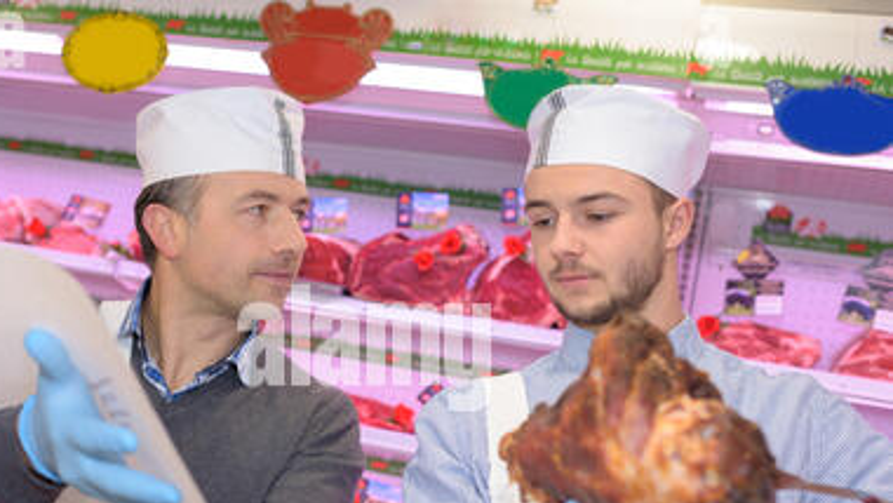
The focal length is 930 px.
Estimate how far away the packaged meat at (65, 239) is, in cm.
414.8
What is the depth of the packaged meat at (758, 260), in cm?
373.0
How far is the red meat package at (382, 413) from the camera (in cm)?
375.4
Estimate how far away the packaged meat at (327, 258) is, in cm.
366.8
